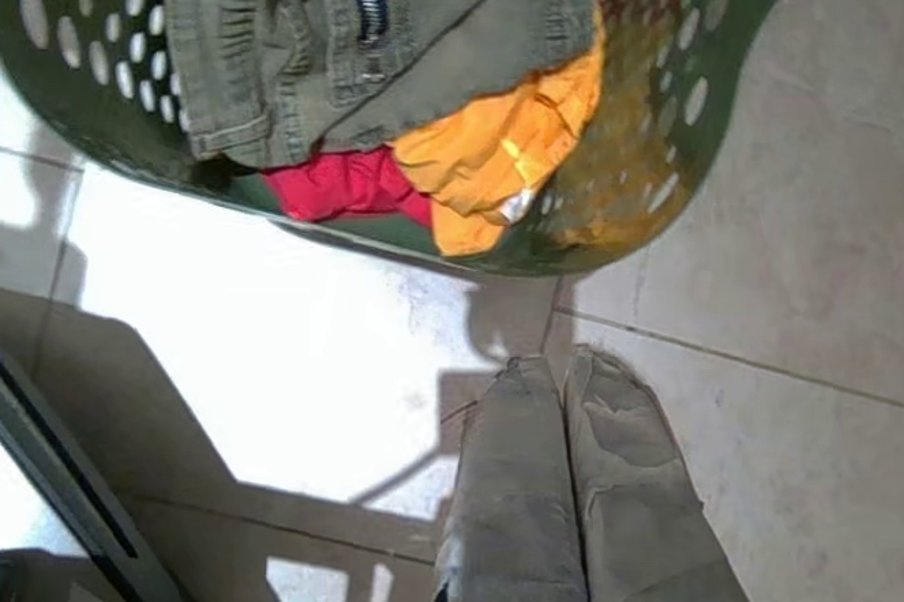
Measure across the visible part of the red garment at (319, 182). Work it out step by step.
Actual size: about 9.2 cm
Endpoints: (266, 180), (411, 186)
Apparent size = sqrt((411 - 266)^2 + (186 - 180)^2) = 145 px
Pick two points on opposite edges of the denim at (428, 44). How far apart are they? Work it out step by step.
Actual size: about 22.6 cm
Endpoints: (169, 44), (589, 44)
Apparent size = 589 - 169 = 420 px
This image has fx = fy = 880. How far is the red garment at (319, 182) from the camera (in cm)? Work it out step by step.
Depth = focal length * actual size / apparent size = 880 * 9.2 / 145 = 55.8 cm
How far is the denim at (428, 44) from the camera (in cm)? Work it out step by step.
Depth = focal length * actual size / apparent size = 880 * 22.6 / 420 = 47.4 cm
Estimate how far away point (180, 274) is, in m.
0.603
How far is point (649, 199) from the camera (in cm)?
37.2
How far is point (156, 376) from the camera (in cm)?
60.7
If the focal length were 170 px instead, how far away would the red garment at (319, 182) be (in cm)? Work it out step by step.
Depth = focal length * actual size / apparent size = 170 * 9.2 / 145 = 10.8 cm
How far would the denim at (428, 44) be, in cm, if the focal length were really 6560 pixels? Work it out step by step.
Depth = focal length * actual size / apparent size = 6560 * 22.6 / 420 = 353.0 cm
